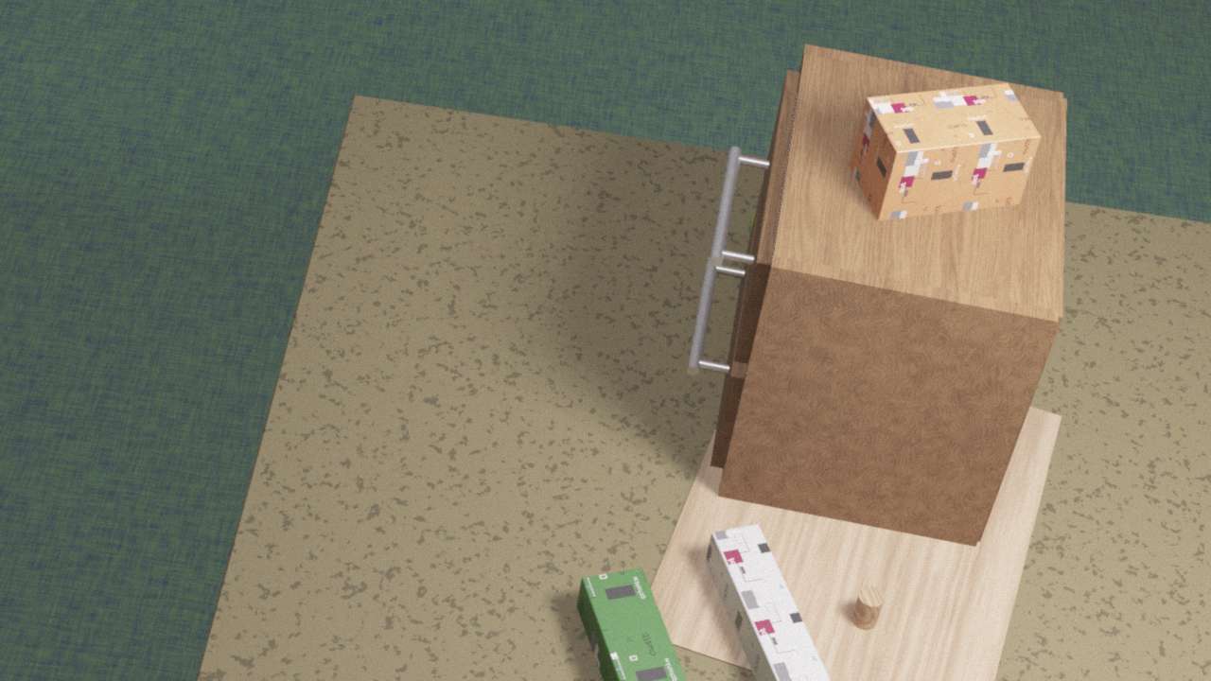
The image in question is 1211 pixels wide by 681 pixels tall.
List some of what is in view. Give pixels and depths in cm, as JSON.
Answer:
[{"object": "box", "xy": [943, 151], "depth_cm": 178.3}]

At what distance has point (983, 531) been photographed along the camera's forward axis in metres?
1.952

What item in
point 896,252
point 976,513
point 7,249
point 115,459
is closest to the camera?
point 896,252

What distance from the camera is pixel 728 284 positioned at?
2152 millimetres

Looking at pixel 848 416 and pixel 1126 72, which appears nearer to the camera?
pixel 848 416

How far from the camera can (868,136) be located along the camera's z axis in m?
1.819

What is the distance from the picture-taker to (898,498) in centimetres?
193.1

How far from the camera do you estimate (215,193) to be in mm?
3296

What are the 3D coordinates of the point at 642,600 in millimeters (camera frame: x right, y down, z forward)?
(30, 208, 1828)

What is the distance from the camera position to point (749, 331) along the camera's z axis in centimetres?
184.8

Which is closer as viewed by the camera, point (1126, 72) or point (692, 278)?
point (692, 278)

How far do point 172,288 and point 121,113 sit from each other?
0.379 metres

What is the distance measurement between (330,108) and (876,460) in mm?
1740

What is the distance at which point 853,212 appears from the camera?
1.825m

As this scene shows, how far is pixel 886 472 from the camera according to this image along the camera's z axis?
191.0cm

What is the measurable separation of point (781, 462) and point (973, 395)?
0.182 m

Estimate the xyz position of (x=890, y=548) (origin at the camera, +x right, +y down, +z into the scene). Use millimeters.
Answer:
(243, 177, 1946)

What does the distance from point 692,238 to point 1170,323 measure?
0.465 meters
